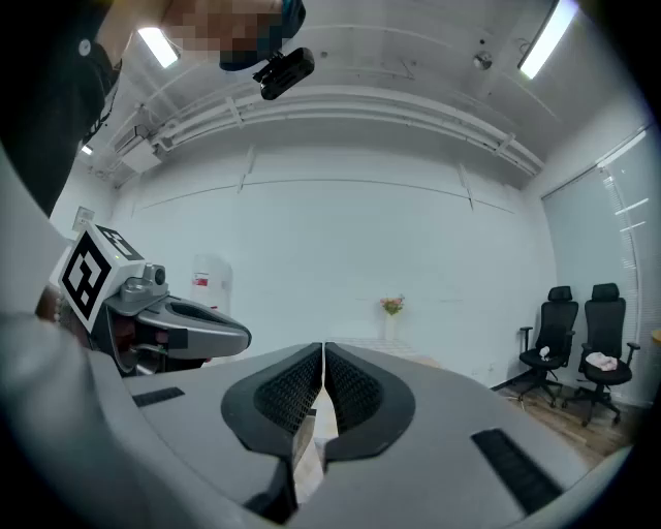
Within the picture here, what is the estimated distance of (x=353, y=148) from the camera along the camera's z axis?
141.2cm

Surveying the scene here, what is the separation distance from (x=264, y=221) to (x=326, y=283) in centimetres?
79.5

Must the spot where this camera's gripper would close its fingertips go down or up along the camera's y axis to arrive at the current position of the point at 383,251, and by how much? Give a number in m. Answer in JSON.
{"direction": "up", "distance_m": 0.162}

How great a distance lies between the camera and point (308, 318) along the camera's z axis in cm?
118.2

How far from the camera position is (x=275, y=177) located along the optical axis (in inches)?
55.16

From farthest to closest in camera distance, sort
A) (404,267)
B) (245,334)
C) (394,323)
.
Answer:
(404,267), (394,323), (245,334)

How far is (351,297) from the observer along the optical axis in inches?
46.77

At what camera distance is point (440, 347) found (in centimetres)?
106.8

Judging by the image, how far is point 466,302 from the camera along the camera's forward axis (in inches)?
43.61

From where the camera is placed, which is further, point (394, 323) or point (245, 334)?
point (394, 323)

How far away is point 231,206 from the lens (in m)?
1.387

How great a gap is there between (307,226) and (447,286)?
51.89 inches

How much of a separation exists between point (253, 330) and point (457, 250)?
6.334 feet

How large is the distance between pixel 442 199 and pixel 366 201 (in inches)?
31.07

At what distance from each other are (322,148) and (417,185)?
41.43 inches

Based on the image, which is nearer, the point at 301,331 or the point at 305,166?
the point at 301,331

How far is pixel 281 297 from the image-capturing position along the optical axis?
1.220m

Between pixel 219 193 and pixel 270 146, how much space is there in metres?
0.794

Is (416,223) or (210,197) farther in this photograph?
(210,197)

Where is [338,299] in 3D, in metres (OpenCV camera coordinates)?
(0.064, 0.267, 1.192)

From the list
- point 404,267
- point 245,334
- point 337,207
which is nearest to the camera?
point 245,334

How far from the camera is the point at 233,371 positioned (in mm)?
57

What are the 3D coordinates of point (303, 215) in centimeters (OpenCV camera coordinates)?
(-23.6, -43.4, 131.7)

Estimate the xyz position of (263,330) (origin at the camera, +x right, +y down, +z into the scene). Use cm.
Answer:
(-55.2, 54.4, 118.6)

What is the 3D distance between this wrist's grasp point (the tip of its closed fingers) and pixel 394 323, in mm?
1161

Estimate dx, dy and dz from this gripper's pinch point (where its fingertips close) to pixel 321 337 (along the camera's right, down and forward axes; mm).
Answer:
(-58, 516, 1048)

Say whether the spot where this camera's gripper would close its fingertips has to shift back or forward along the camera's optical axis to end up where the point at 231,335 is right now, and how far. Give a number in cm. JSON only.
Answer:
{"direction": "forward", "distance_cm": 2.0}
